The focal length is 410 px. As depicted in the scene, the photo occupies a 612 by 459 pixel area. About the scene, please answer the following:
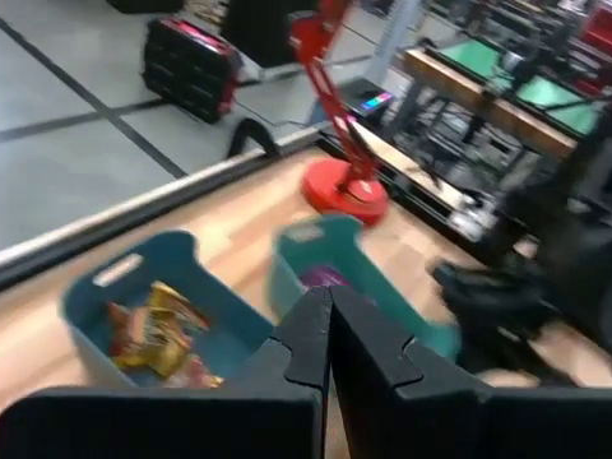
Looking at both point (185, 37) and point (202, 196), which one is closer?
point (202, 196)

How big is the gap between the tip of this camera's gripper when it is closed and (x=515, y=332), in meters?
0.30

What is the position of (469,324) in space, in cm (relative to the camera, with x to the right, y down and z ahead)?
(14.6, 8.5, 37.2)

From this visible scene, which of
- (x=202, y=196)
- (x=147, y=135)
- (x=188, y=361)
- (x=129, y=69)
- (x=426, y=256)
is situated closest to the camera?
(x=188, y=361)

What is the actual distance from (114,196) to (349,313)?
5.864 ft

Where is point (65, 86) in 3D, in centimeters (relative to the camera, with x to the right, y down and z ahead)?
(-126.3, -75.3, 212.2)

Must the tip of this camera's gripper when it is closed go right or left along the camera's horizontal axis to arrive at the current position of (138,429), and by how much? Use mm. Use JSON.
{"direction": "left", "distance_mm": 21}

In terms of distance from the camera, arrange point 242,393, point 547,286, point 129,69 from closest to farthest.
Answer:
point 242,393 < point 547,286 < point 129,69

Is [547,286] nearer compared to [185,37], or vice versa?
[547,286]

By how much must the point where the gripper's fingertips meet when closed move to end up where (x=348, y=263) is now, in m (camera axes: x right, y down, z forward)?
(0.047, 0.023, 0.421)

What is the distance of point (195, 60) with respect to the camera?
222.2cm

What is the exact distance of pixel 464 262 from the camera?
27.41 inches

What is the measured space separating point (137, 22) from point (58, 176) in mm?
1936

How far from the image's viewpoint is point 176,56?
88.86 inches

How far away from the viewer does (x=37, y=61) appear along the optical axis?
217.7cm

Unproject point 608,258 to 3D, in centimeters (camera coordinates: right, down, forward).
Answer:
(19.8, 1.9, 27.2)

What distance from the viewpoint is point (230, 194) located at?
597 millimetres

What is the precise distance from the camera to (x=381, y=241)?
651 millimetres

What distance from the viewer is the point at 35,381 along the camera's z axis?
13.04 inches

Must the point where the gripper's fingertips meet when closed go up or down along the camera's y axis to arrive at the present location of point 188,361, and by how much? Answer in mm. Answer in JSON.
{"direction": "down", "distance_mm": 103}

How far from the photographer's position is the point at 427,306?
1.901 feet

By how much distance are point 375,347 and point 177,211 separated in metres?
0.50

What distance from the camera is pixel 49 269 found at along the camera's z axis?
0.41 metres

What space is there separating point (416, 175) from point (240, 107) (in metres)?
2.08

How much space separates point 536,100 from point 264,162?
1.51 meters

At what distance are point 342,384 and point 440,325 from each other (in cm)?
39.1

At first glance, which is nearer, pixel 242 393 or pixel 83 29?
pixel 242 393
